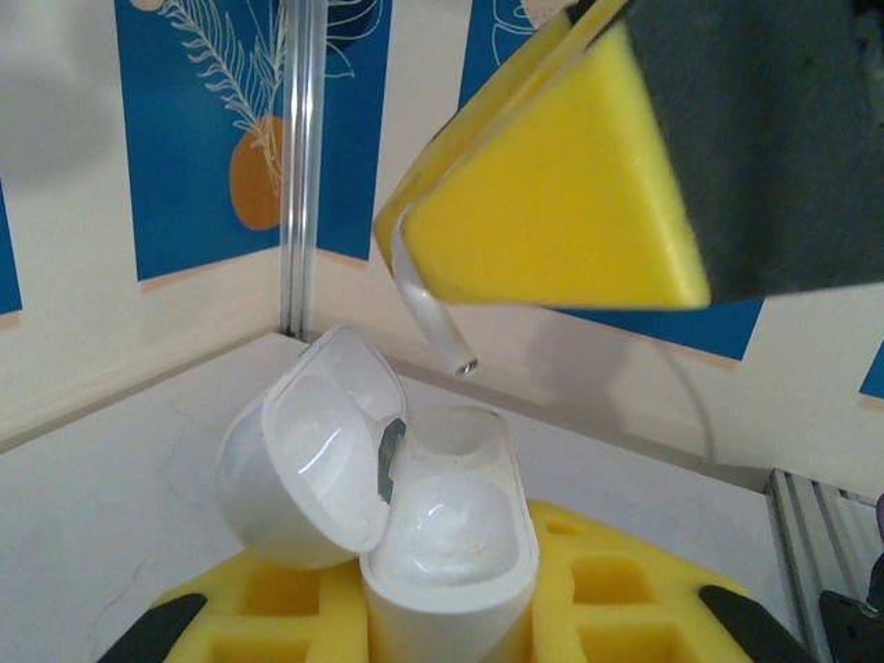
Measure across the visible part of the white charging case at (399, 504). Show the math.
Actual size ≈ 3.7 cm
Endpoints: (266, 392), (526, 611)
Size in pixels = √((526 − 266)² + (611 − 392)²) = 340 px
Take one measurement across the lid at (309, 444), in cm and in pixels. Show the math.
Actual size ≈ 1.9 cm
Endpoints: (228, 430), (377, 456)
Size in pixels = √((377 − 228)² + (456 − 430)²) = 151 px
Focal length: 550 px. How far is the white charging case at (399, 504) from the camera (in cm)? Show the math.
Depth = focal length × actual size ÷ size in pixels = 550 × 3.7 ÷ 340 = 6.0 cm
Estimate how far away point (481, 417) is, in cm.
9.0
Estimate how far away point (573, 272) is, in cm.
6.8
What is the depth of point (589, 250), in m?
0.066
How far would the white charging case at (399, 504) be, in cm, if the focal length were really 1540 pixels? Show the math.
Depth = focal length × actual size ÷ size in pixels = 1540 × 3.7 ÷ 340 = 16.8 cm
